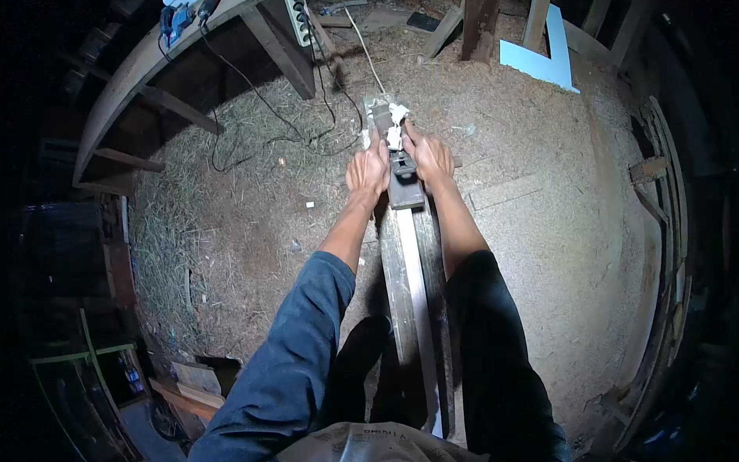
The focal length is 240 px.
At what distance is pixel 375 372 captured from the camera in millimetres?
1154

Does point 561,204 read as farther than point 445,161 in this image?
Yes

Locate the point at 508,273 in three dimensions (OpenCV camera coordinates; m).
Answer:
(0.663, 0.204, 1.003)

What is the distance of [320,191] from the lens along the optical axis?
1.151 m

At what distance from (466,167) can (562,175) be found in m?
0.585

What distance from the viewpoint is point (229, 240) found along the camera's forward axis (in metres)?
1.201

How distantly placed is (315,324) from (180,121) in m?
1.868

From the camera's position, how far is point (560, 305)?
3.105 feet

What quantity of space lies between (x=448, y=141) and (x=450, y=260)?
0.908 metres

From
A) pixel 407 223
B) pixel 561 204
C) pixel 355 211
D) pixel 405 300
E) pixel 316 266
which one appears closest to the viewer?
pixel 316 266

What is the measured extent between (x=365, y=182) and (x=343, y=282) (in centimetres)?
21.6

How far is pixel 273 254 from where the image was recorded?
118.9 cm

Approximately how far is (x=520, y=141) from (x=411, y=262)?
1.005m

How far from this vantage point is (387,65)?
1134 mm

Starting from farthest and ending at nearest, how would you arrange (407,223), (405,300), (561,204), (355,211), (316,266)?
(561,204) > (405,300) > (407,223) > (355,211) > (316,266)

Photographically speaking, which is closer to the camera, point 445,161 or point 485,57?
point 445,161

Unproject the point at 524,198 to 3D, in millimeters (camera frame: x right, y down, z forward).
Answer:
(757, -160, 997)

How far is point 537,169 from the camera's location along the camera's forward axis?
100.0 cm

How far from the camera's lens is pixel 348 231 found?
1.265 feet

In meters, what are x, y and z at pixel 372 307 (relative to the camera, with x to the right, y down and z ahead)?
(0.012, 0.368, 1.122)

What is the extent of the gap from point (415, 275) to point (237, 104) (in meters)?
1.448

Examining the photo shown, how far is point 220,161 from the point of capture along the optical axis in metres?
1.209

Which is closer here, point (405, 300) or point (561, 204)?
point (405, 300)
